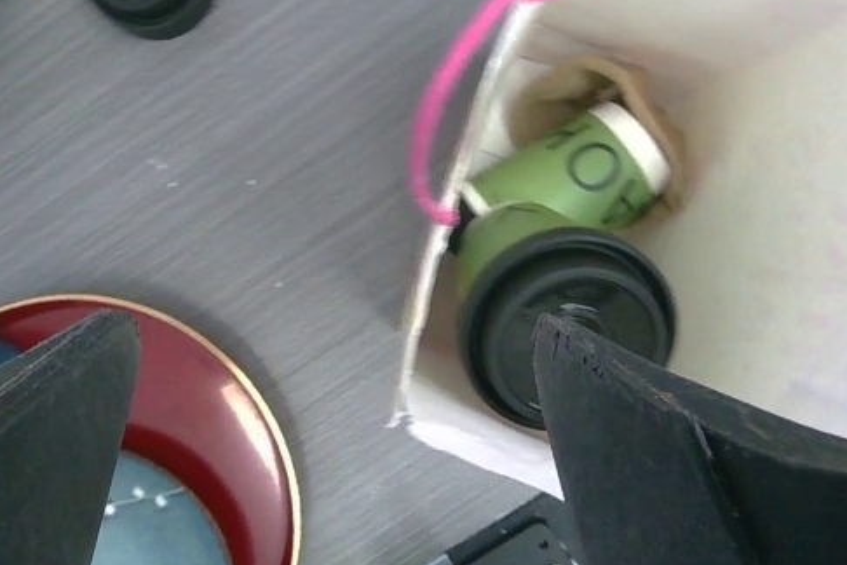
From the hand's current position, the red plate at 199,422 is to the left.
The forward distance from the fingertips along the approach axis to the red plate at 199,422 is 123mm.
